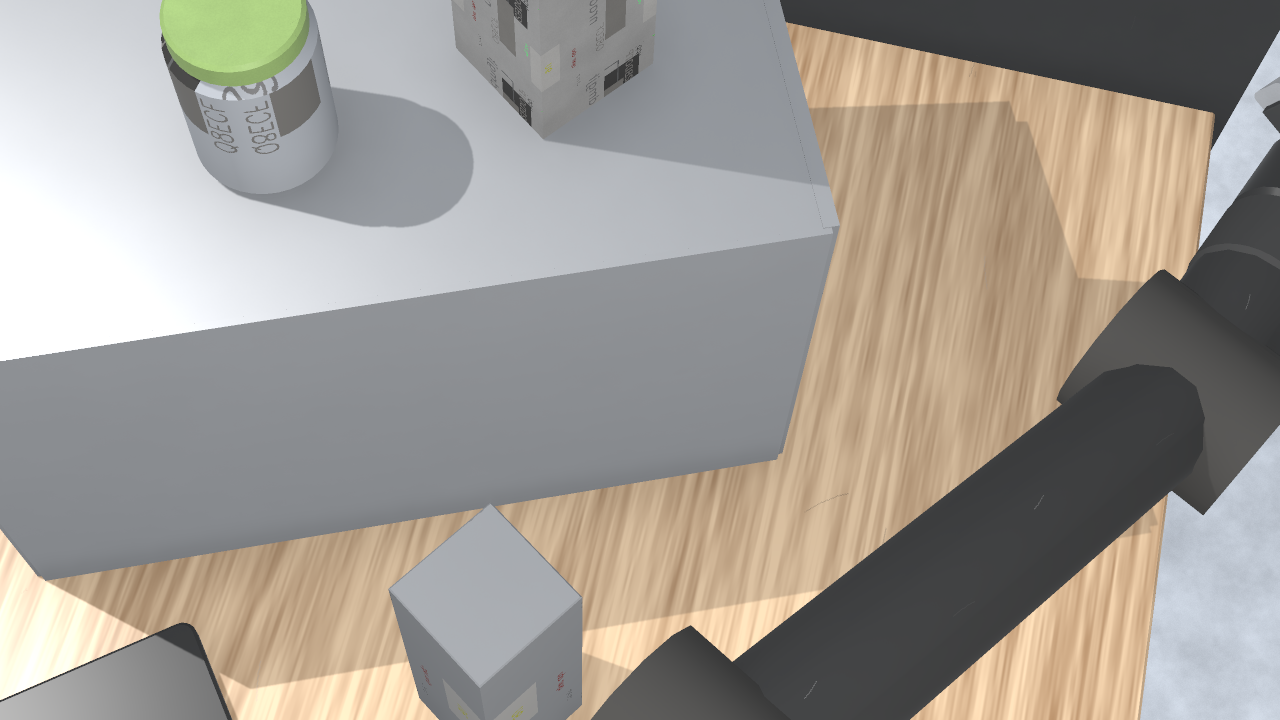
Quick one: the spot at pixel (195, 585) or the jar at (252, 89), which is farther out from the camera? spot at pixel (195, 585)
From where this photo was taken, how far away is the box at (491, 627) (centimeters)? 92.7
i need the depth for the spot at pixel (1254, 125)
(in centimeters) 223.7
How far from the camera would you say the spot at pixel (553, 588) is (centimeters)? 93.7
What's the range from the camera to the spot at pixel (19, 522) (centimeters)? 105.7
